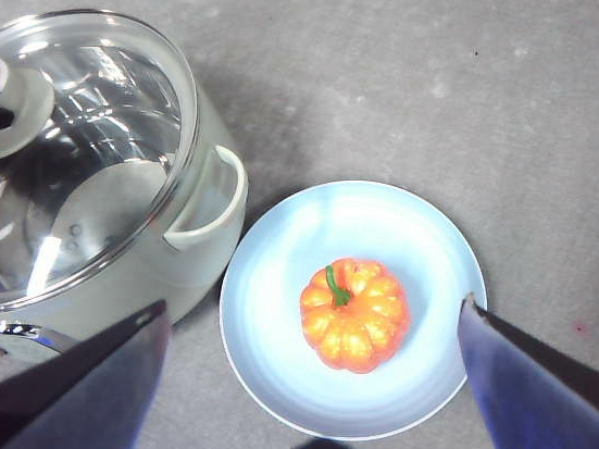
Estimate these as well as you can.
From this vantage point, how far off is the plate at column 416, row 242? 39.7 centimetres.
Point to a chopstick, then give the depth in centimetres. The camera can't see the chopstick from here.
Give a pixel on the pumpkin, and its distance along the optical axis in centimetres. column 353, row 314, 32.9 centimetres
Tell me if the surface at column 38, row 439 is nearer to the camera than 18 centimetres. Yes.
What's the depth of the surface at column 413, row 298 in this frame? 38.2 centimetres.
